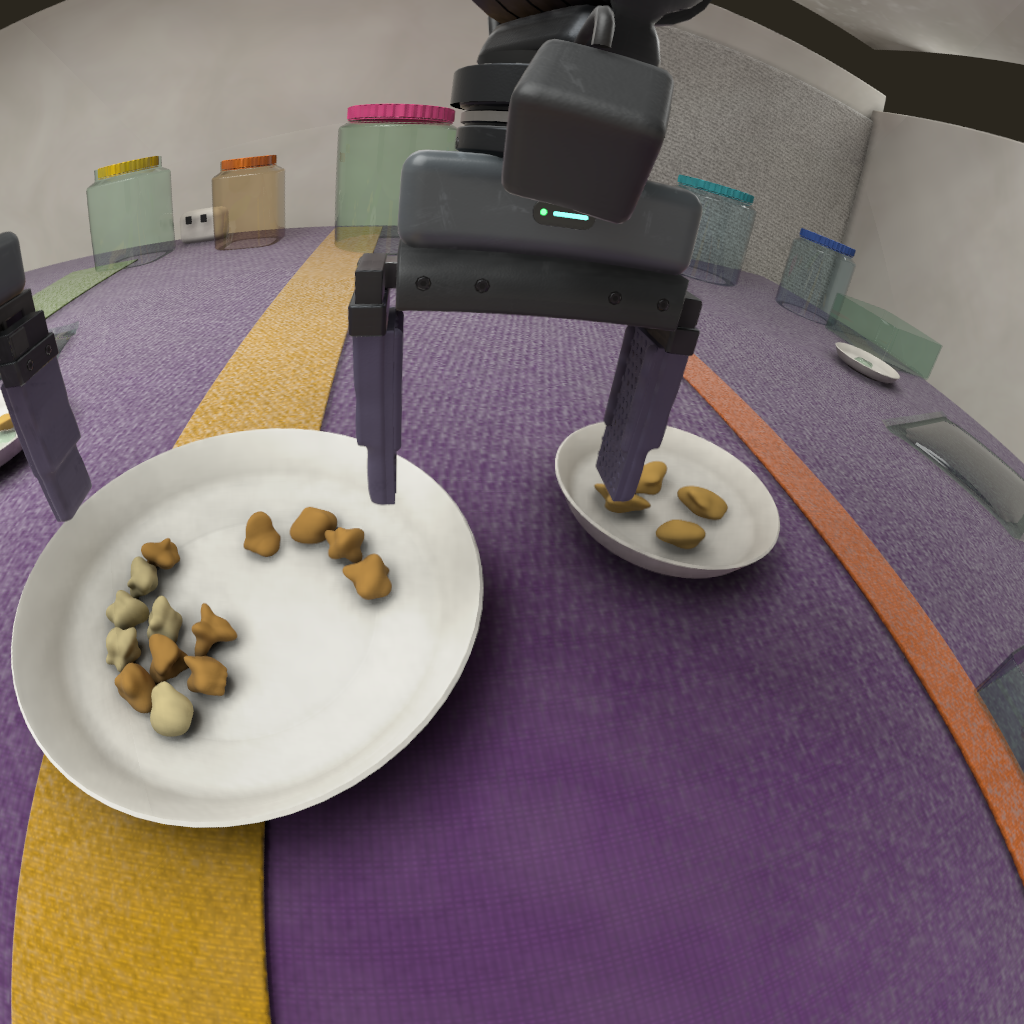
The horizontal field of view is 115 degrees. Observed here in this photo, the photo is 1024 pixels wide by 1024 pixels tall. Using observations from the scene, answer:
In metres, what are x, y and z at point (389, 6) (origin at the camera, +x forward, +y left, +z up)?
(0.929, 0.353, 1.456)

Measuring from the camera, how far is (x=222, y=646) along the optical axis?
0.764 feet

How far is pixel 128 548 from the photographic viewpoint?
0.26m

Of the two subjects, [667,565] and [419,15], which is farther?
[419,15]

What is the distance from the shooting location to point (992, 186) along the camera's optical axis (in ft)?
2.83

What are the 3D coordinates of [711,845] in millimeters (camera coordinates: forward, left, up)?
(190, -93, -155)

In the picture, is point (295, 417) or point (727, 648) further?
point (295, 417)

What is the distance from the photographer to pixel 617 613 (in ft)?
0.97

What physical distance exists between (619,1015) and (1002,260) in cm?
194.0

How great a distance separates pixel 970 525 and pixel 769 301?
0.91 m

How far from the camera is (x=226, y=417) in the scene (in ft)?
1.31

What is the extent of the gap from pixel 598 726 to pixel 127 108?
1.96 metres

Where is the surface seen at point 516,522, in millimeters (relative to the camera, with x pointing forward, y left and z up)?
(349, -3, -7)

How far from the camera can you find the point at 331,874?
0.541 feet

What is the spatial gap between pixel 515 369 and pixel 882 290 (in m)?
1.80

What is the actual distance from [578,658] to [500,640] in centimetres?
4.4

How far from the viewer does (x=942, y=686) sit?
260mm

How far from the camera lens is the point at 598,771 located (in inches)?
8.61

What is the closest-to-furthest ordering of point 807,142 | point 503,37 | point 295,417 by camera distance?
point 503,37
point 295,417
point 807,142

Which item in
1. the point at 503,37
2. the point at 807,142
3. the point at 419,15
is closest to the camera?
the point at 503,37

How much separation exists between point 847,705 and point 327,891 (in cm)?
30.0

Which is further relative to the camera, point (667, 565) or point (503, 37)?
point (667, 565)

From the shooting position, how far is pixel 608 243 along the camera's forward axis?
0.459ft
